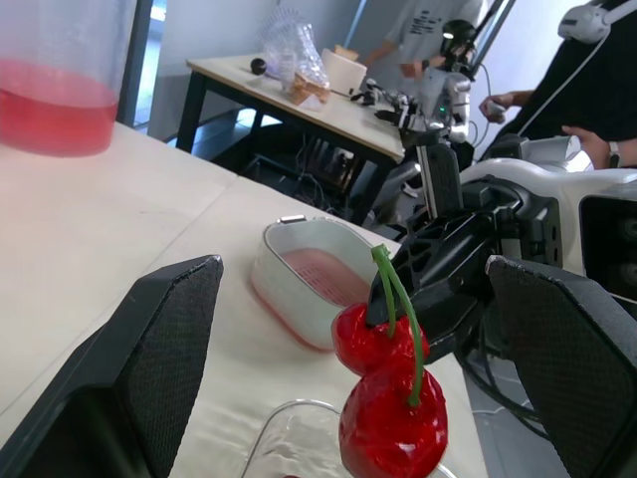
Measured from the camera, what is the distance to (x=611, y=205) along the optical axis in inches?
5.42

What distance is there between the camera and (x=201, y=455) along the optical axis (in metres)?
0.282

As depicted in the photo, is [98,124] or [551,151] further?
[98,124]

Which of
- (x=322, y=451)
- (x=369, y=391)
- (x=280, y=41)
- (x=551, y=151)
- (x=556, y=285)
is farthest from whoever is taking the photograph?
(x=280, y=41)

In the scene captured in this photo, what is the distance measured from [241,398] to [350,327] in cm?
25.8

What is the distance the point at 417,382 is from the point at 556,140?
17.8cm

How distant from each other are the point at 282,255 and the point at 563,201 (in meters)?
0.373

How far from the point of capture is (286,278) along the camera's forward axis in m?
0.406

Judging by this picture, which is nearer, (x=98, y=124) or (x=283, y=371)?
(x=283, y=371)

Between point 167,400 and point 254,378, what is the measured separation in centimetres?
30.5

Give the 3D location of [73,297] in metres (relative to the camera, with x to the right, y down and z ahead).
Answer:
(-0.225, 0.049, 0.355)

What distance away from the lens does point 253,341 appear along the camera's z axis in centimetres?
39.2

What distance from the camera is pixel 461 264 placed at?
145mm

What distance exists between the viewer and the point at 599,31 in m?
0.976

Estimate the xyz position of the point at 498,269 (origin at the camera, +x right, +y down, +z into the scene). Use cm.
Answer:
(4.4, 0.7, 9.7)

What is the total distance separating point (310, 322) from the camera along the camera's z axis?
40.6 cm

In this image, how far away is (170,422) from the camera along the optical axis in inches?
2.76

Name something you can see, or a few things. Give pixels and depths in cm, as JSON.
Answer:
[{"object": "pink colander", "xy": [320, 274], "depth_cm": 49.2}]
